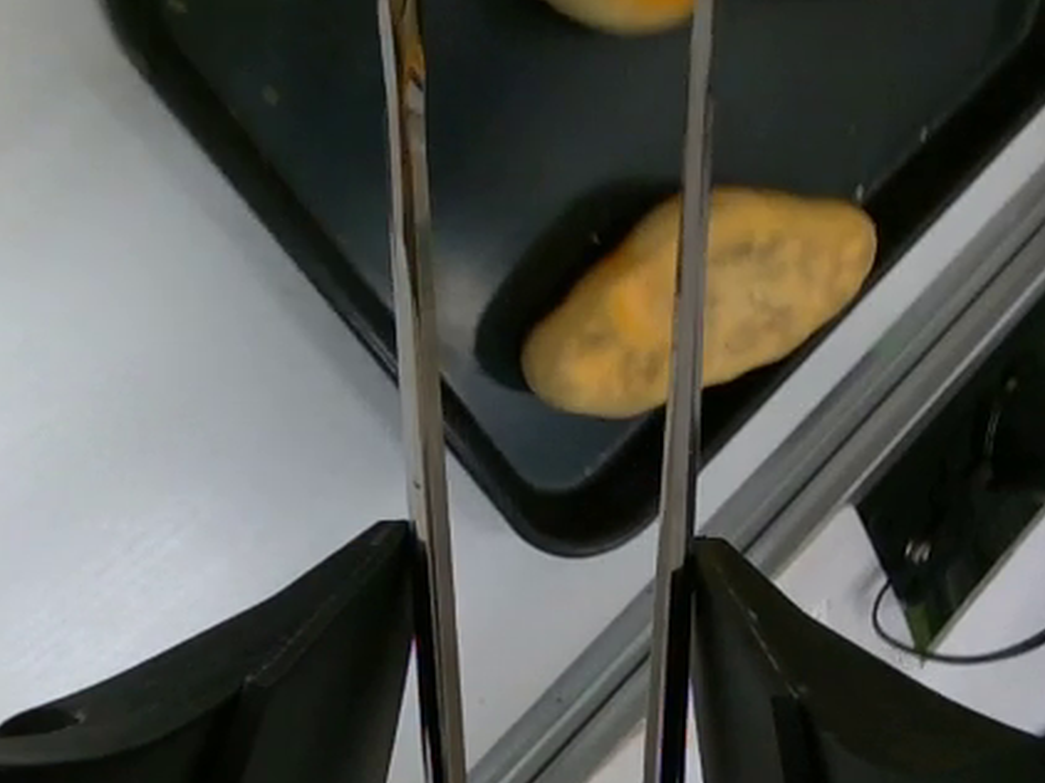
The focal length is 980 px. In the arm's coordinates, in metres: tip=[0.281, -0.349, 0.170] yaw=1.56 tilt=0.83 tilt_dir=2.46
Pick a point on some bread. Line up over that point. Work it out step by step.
Bread: pixel (791, 258)
Going straight down, the gripper lands at: (256, 379)
Error right in the picture ≈ 0.164 m
Error up in the picture ≈ 0.030 m
Picture right, in the arm's axes = (cos(yaw), sin(yaw)) = (cos(1.56), sin(1.56)) = (0.011, 1.000)
Picture up, in the arm's axes = (-sin(yaw), cos(yaw)) = (-1.000, 0.011)
Move = error right × picture right + error up × picture up = 0.164 × (0.011, 1.000) + 0.030 × (-1.000, 0.011) = (-0.028, 0.164) m
Goal = tip + move = (0.281, -0.349) + (-0.028, 0.164) = (0.253, -0.185) m
Length of the move = √((-0.028)² + 0.164²) = 0.166 m
Lined up already (within 0.02 m)? 0.166 ≥ 0.02, so no
